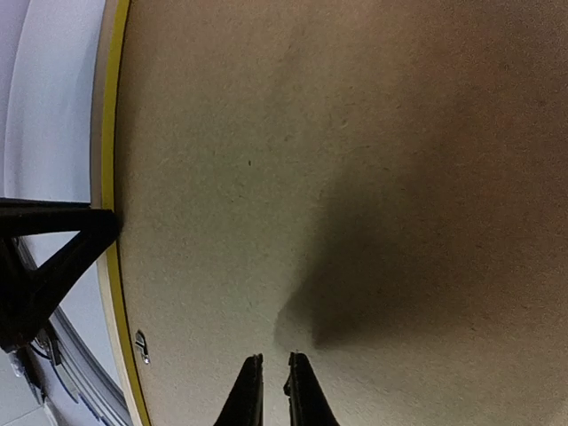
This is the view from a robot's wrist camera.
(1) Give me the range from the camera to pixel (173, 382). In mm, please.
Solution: Approximately 160 mm.
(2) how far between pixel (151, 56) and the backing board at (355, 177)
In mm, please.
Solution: Best guess: 113 mm.
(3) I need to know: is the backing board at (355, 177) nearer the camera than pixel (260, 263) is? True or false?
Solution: true
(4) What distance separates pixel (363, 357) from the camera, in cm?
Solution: The camera is 9.5 cm from pixel (363, 357).
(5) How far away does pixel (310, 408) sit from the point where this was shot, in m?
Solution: The depth is 0.063 m.
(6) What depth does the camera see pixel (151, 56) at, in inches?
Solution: Close to 4.9 in.
